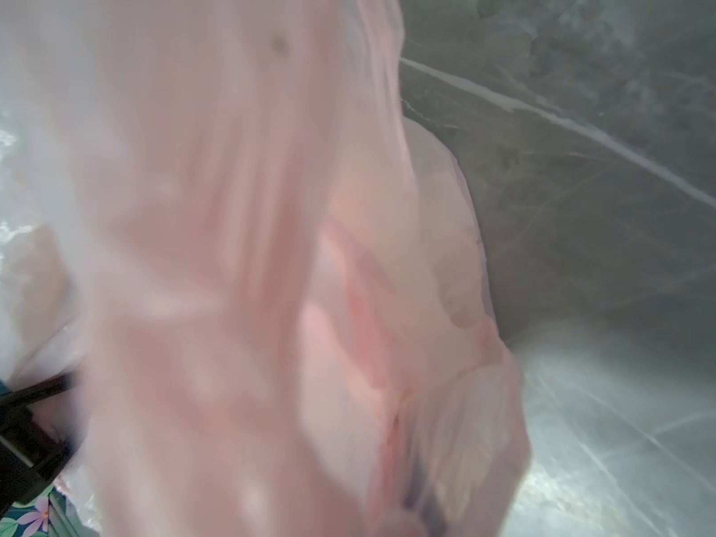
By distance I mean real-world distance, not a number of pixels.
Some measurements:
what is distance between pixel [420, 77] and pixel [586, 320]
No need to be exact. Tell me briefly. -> Around 14 cm.
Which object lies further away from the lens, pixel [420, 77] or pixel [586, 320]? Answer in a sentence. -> I'd go with pixel [420, 77].
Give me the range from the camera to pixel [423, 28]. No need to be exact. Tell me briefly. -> Roughly 16 cm.
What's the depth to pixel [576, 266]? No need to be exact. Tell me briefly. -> Around 12 cm.
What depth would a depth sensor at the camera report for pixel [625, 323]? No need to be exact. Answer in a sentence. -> I'd estimate 11 cm.
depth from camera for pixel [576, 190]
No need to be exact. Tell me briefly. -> Around 12 cm.
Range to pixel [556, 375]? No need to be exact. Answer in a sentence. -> Pixel [556, 375] sits about 12 cm away.
